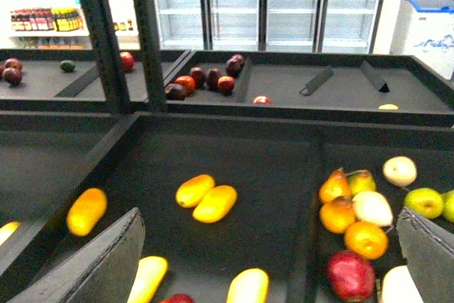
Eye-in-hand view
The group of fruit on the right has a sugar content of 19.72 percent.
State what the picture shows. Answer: The picture shows colourful fruit lying in dark display bins in what looks like a shop.
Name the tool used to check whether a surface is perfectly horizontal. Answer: A spirit level.
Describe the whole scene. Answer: Dark display bins hold scattered fruit, with a few yellow and orange pieces spread across the middle and a mixed group of red, orange, yellow and green ones on the right. Behind them is another dark bin with dark red fruit. Shelves of bottles and a pale, glass-fronted unit can be seen in the background.
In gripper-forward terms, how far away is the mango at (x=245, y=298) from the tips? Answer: 22.8 centimetres more.
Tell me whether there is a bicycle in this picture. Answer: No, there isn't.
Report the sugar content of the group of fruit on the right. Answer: The group of fruit on the right has a sugar content of 19.72 percent.
